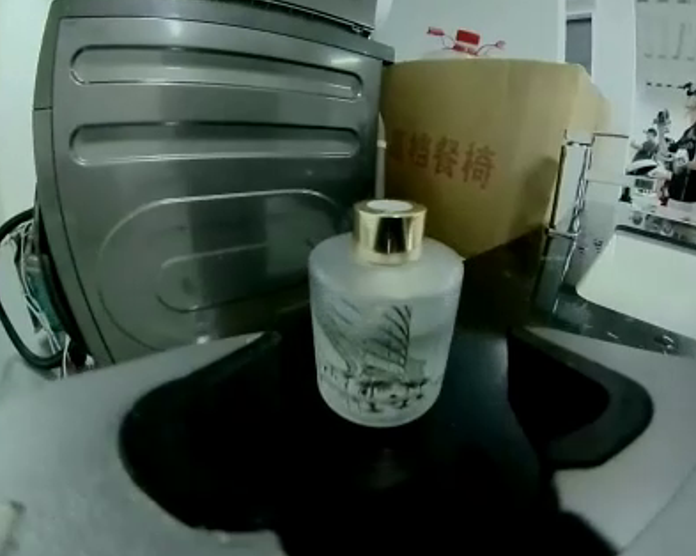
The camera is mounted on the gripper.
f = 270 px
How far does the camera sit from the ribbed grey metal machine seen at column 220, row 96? 27.8 cm
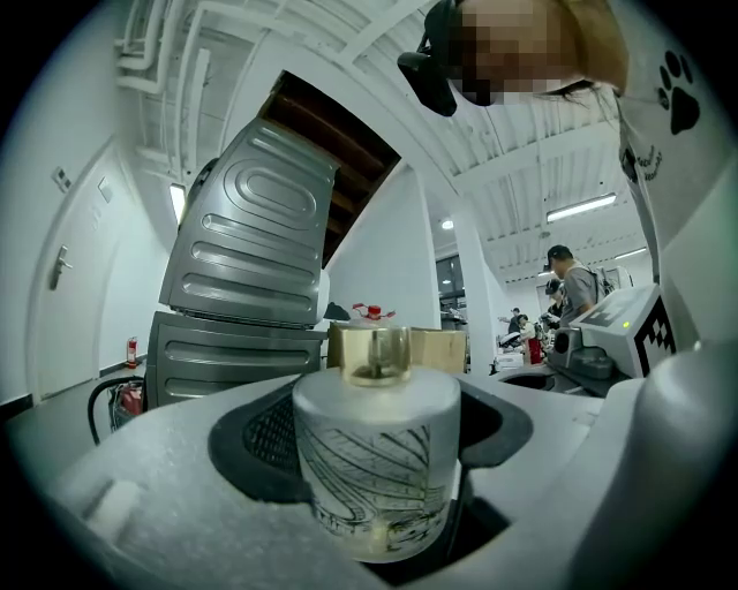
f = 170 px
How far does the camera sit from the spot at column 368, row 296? 154.7 cm
